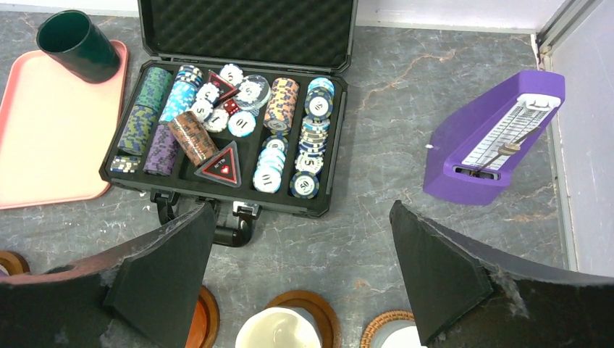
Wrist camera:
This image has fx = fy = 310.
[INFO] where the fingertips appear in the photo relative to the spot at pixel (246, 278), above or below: above
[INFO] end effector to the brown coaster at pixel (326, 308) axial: 0.038 metres
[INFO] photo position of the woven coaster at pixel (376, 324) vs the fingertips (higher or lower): lower
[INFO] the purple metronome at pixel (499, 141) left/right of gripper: right
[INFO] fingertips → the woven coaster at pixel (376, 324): 0.312 metres
